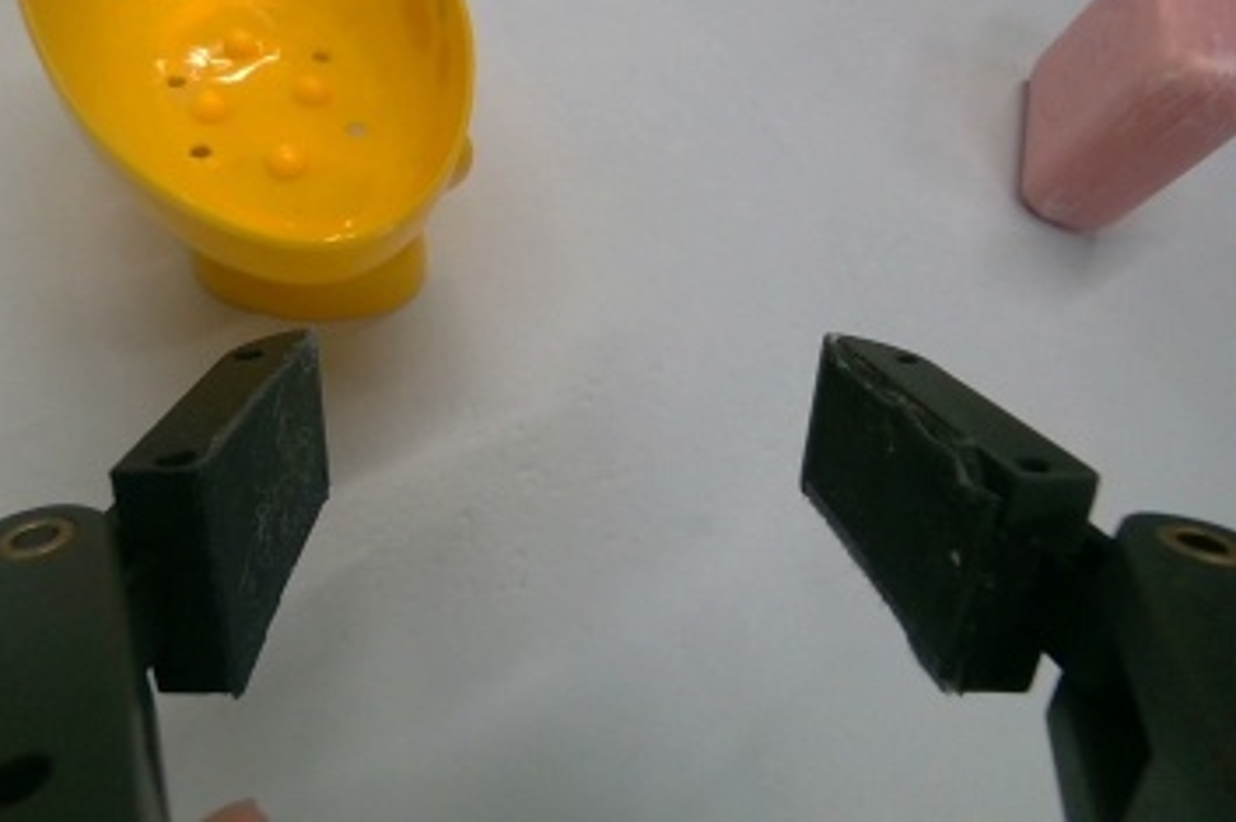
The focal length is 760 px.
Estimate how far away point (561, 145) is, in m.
0.202
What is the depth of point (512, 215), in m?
0.188
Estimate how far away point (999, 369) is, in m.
0.195
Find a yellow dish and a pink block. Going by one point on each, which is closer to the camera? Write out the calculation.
Yellow dish: pixel (267, 96), depth ≈ 16.0 cm
Pink block: pixel (1143, 82), depth ≈ 19.1 cm
Depths: 16.0 < 19.1
Closer to the camera: yellow dish
